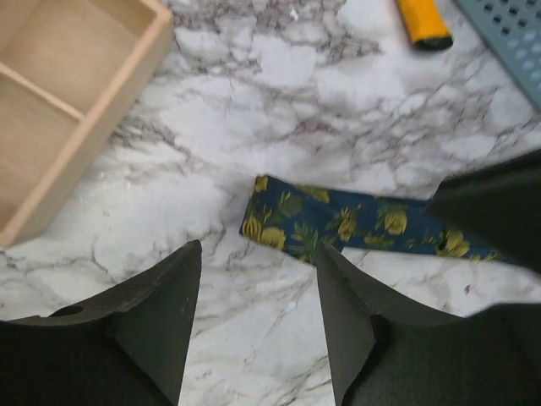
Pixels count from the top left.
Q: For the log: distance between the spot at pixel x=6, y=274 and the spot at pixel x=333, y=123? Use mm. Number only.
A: 266
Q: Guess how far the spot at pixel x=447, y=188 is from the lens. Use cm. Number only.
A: 20.1
